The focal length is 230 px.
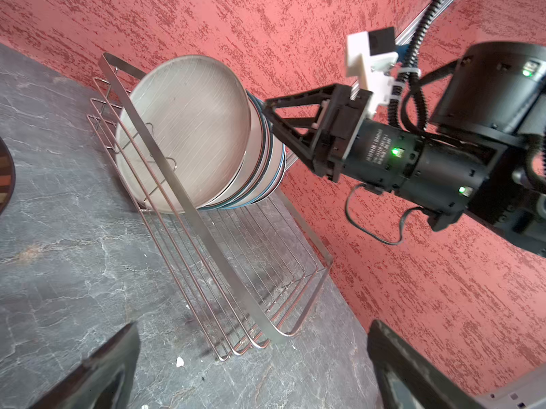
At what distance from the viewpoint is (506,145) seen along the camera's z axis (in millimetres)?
190

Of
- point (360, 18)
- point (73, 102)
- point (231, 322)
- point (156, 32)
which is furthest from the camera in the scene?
point (360, 18)

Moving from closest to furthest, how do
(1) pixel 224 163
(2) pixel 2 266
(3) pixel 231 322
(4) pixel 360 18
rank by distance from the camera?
(2) pixel 2 266 < (1) pixel 224 163 < (3) pixel 231 322 < (4) pixel 360 18

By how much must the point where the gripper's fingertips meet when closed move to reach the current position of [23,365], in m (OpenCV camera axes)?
(-0.166, 0.056, 0.053)

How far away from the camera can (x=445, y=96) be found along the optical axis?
0.670 ft

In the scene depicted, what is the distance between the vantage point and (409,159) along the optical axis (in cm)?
20.8

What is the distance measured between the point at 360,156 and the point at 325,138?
0.035 m

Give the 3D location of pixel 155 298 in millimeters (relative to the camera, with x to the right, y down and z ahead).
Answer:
(-135, 101, 253)

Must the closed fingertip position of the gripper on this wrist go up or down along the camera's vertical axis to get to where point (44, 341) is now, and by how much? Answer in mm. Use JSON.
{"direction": "down", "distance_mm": 48}

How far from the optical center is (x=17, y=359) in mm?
146

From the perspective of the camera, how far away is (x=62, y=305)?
0.601 ft

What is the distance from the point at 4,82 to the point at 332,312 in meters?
0.720

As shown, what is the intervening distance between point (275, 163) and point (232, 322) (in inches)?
9.34

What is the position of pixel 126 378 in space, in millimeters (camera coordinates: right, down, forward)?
(-55, 61, 81)

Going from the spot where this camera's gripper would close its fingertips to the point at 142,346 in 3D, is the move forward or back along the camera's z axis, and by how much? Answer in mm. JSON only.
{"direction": "forward", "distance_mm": 119}

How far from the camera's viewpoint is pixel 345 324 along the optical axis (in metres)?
0.615

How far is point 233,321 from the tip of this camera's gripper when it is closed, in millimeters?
257

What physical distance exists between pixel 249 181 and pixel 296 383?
0.936ft

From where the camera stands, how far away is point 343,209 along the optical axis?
846mm

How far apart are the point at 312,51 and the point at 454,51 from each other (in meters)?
0.455

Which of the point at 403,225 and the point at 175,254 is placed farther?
the point at 403,225

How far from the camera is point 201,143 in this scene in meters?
0.304

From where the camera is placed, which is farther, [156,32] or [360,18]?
[360,18]

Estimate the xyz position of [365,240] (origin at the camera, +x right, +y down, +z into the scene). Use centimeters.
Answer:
(30.3, 11.2, 79.8)

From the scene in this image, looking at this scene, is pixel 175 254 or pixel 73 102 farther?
pixel 73 102

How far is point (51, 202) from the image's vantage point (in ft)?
0.746

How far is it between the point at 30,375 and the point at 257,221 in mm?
480
